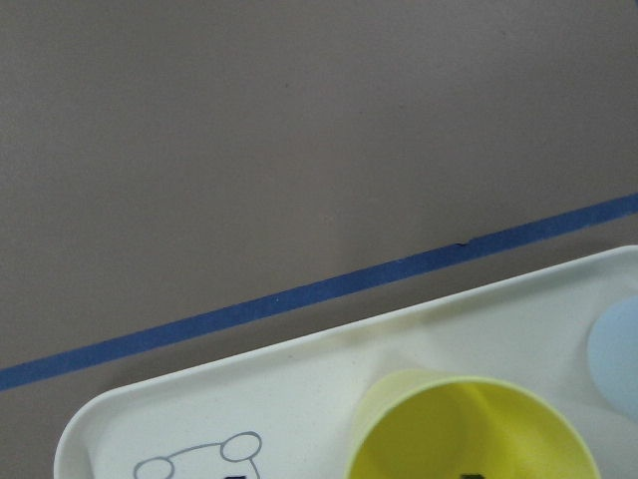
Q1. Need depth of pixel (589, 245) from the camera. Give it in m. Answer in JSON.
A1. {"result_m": 0.226}

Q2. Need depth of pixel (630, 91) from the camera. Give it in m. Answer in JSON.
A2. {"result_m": 0.237}

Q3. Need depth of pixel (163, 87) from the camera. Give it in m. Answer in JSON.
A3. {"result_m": 0.238}

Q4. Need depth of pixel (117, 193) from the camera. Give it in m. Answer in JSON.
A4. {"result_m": 0.230}

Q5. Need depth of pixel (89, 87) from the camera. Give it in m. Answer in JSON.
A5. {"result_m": 0.238}

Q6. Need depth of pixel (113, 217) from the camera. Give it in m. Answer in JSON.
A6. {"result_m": 0.229}

